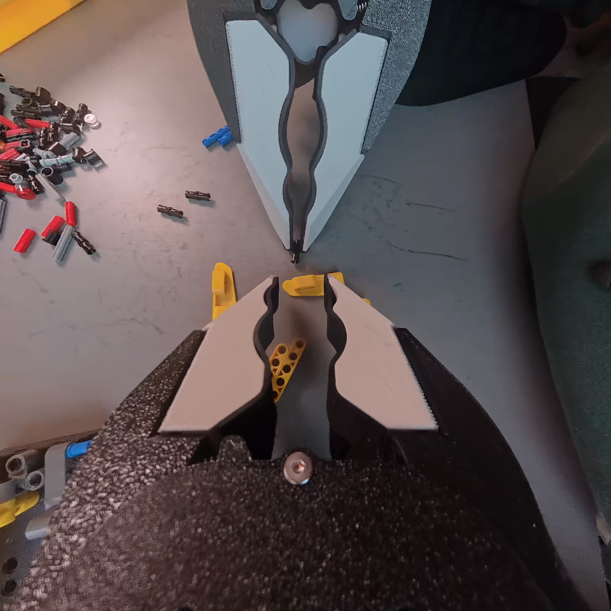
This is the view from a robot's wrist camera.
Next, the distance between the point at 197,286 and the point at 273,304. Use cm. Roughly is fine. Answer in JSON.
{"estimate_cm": 8}
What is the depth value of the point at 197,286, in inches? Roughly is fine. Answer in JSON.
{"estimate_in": 6}
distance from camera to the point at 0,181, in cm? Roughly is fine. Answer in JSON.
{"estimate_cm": 17}
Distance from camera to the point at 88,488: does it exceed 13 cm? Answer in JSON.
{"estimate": false}
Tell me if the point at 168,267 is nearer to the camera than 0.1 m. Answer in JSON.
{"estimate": false}
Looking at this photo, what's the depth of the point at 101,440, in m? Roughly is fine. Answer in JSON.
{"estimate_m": 0.06}
